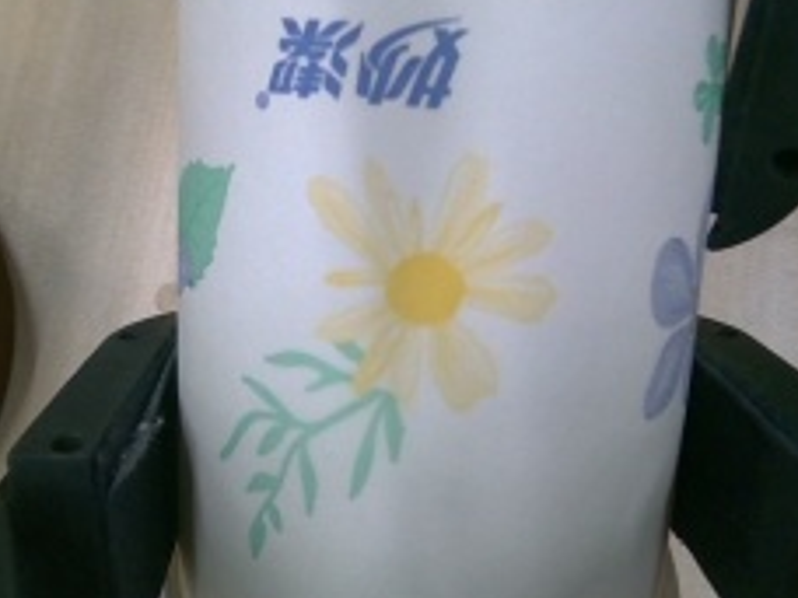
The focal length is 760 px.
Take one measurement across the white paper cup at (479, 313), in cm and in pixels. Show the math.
Real span: about 4.3 cm
Edge pixels: (182, 307), (693, 318)
Span in the image = sqrt((693 - 182)^2 + (318 - 307)^2) = 511 px
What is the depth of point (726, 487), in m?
0.071
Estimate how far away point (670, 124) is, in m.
0.057
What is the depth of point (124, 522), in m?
0.067
